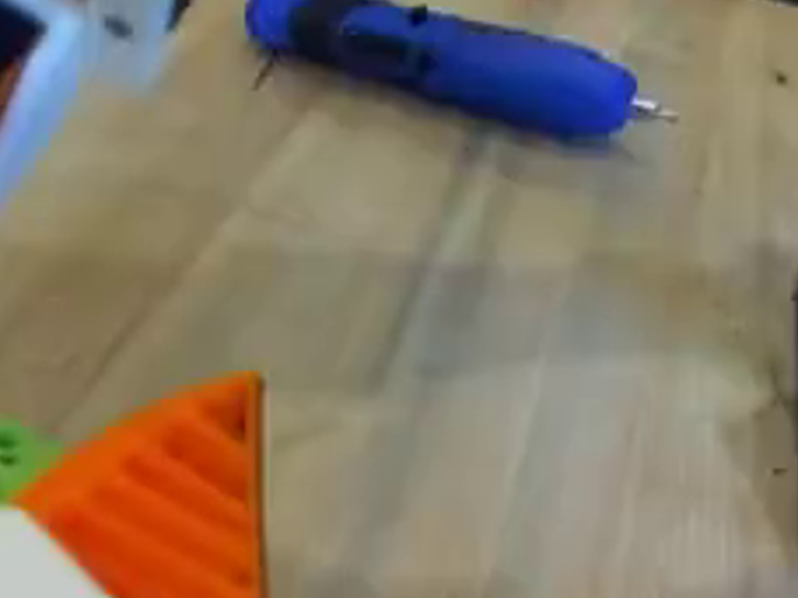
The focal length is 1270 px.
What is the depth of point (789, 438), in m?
0.481
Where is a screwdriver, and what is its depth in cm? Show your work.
Position in the image: (540, 82)
Edge pixels: (245, 10), (669, 116)
Size in the image = sqrt((669 - 245)^2 + (116 - 10)^2) = 437 px
True size ≈ 23.9 cm
Depth = focal length * true size / size in the image = 1270 * 23.9 / 437 = 69.5 cm
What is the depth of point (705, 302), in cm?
55.2
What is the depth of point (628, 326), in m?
0.527
